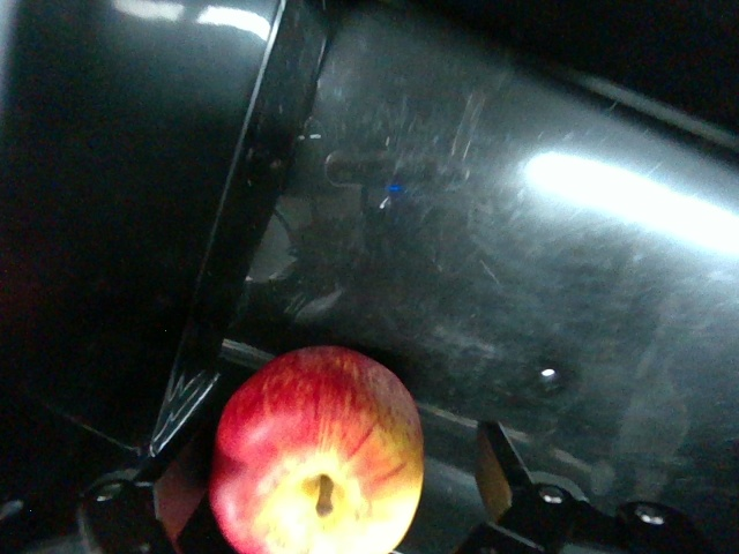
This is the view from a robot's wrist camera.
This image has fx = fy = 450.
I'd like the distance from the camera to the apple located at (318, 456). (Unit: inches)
Approx. 5.2 inches.
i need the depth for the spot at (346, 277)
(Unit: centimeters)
Approx. 18.2 centimeters.
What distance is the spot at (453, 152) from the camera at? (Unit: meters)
Approx. 0.167 meters.
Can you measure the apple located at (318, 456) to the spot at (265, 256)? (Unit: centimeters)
Approx. 8.5 centimeters.
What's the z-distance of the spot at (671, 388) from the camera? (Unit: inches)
Approx. 7.2 inches.
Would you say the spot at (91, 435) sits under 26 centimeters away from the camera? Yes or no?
Yes.
